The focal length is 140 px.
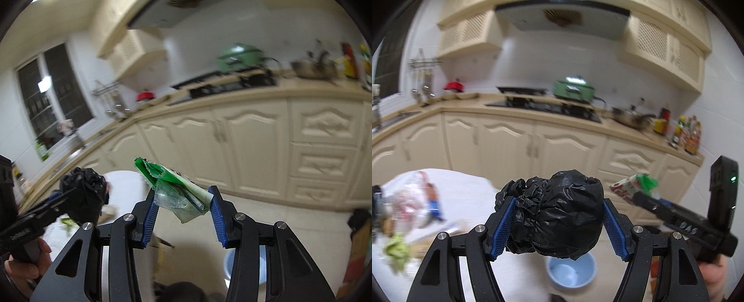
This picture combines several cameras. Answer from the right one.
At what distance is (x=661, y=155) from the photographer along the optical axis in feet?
2.445

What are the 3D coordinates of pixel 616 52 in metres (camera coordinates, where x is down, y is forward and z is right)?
(-0.942, 0.930, 0.493)

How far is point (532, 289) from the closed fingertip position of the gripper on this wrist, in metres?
0.144

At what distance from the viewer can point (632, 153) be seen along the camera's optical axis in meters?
0.774

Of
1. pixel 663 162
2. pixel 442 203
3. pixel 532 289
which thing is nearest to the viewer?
pixel 532 289

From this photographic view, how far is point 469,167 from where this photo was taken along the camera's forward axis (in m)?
1.039

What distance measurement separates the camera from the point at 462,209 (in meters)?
0.245

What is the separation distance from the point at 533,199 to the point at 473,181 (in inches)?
11.18

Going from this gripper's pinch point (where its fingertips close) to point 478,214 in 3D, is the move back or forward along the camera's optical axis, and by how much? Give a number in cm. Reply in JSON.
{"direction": "forward", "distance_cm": 11.6}

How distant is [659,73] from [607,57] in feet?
1.630

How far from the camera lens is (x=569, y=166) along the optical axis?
2.903 feet

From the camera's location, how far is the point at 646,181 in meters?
0.187

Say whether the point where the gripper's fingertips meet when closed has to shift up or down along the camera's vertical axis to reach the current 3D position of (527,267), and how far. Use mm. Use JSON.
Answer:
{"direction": "down", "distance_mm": 119}

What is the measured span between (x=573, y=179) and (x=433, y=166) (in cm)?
119.4

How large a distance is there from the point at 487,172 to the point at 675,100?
1.805 meters

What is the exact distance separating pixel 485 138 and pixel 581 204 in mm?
942

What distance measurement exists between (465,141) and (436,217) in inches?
34.28

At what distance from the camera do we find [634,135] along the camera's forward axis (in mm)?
732

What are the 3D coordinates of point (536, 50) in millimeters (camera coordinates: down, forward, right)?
(-994, 1029, -192)

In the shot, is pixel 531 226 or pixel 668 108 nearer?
pixel 531 226

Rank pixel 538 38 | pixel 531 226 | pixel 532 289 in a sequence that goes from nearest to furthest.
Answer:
pixel 531 226, pixel 532 289, pixel 538 38

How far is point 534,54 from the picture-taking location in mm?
1049

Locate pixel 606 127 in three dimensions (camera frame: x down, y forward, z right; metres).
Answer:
(-0.190, 0.743, 0.253)

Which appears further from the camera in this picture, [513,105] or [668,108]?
[668,108]

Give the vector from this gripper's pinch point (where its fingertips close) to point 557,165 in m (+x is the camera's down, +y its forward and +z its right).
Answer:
(-0.023, 0.764, -0.003)

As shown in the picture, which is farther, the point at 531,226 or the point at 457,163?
the point at 457,163

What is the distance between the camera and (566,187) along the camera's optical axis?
10.3 cm
